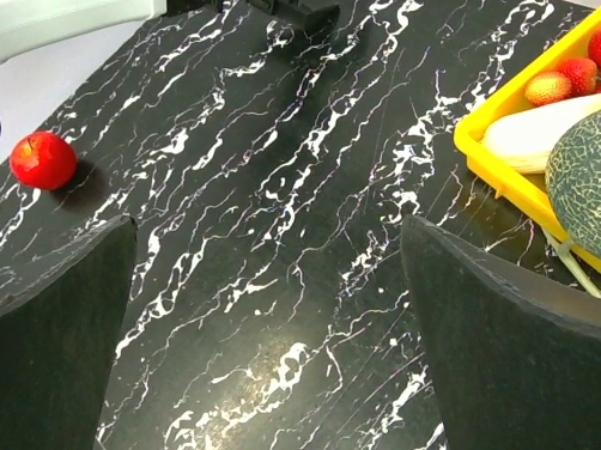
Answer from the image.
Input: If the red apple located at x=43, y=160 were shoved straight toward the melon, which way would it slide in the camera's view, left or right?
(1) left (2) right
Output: (2)
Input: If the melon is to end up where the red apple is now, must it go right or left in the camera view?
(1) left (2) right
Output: (1)
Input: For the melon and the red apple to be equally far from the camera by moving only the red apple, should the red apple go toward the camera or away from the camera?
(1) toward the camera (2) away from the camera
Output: (1)
